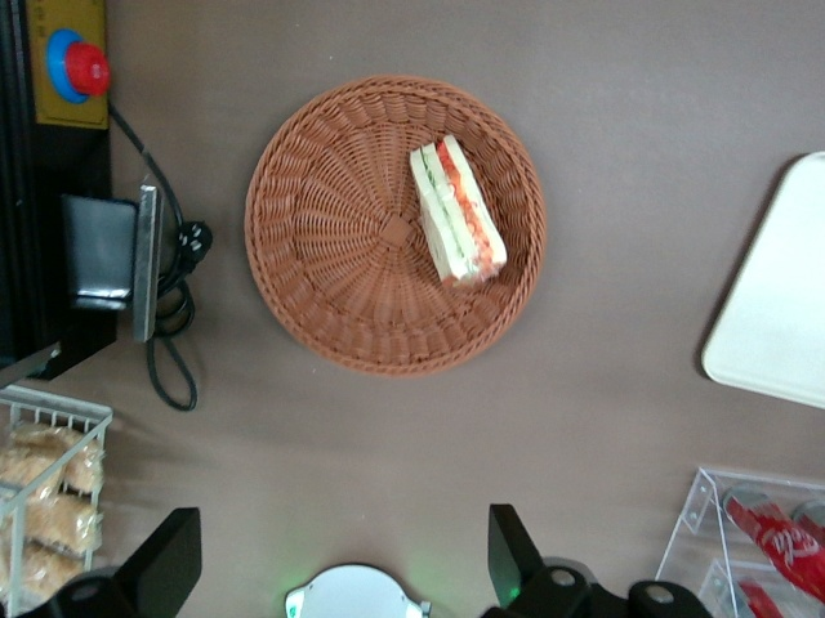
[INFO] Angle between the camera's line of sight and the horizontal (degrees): 74
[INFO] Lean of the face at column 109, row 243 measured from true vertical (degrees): 87
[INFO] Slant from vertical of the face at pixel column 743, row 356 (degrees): 89
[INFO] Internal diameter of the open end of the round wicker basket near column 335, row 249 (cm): 27
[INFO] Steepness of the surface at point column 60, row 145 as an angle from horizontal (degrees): 88
